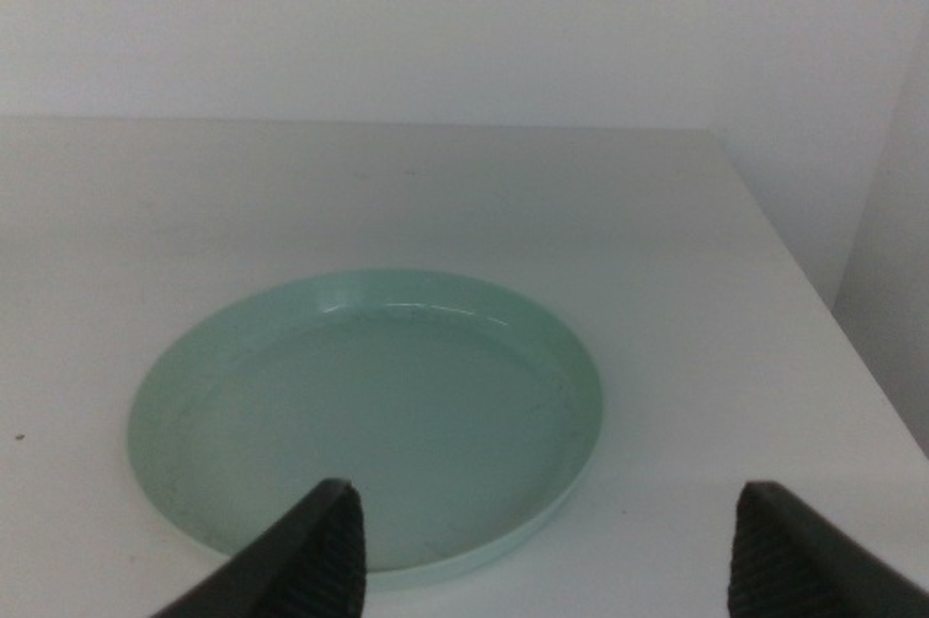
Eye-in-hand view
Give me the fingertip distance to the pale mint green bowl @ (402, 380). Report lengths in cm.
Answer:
About 24.7 cm
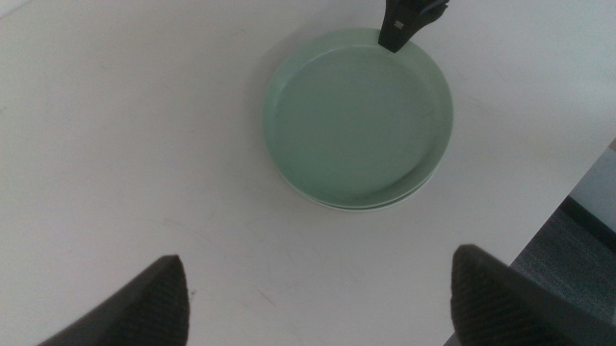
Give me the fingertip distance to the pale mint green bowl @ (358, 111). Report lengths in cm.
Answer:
About 37.6 cm
